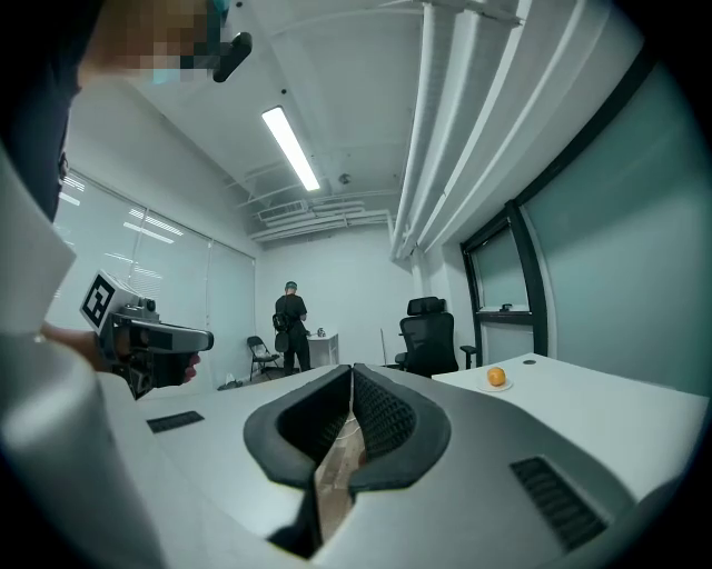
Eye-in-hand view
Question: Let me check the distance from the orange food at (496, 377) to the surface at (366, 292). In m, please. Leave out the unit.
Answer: 2.67

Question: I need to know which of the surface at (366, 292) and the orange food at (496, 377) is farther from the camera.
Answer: surface at (366, 292)

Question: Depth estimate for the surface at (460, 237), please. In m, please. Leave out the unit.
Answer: 1.71

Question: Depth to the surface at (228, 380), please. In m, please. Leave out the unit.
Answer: 1.99

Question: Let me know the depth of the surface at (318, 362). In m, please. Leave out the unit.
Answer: 2.98

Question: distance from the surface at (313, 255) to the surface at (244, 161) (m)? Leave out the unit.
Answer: 2.09

